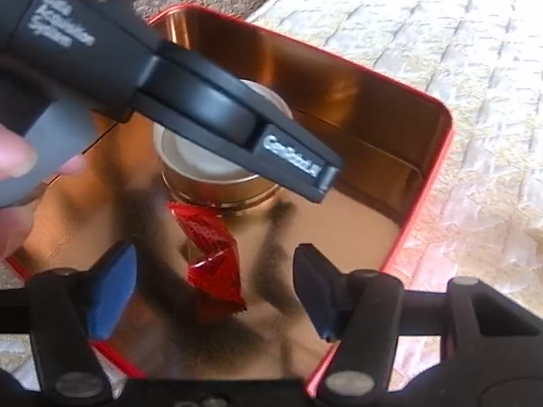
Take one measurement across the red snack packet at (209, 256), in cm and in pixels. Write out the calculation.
Physical size ≈ 4.7 cm
Endpoints: (196, 206), (222, 300)
Size in pixels = √((222 - 196)² + (300 - 206)²) = 98 px
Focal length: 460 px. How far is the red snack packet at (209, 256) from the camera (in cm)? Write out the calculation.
Depth = focal length × physical size / size in pixels = 460 × 4.7 / 98 = 22.1 cm
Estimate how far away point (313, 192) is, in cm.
15.4
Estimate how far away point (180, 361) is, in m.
0.19
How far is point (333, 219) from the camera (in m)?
0.24
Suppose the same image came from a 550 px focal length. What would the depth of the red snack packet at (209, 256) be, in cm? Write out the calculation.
Depth = focal length × physical size / size in pixels = 550 × 4.7 / 98 = 26.4 cm
